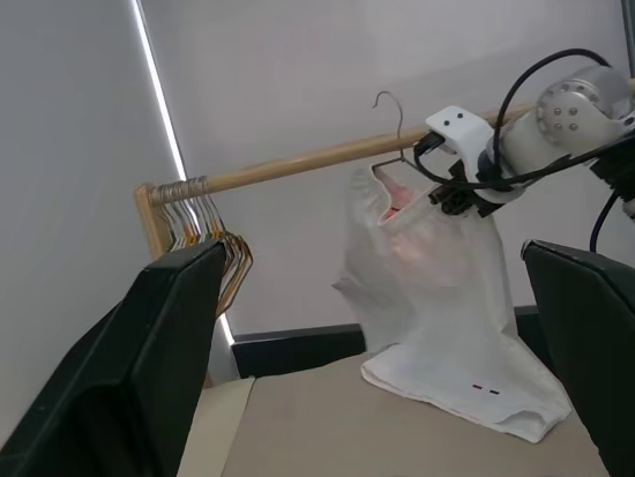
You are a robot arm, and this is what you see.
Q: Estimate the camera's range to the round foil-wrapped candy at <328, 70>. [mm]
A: round foil-wrapped candy not visible
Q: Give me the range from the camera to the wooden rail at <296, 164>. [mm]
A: around 673 mm
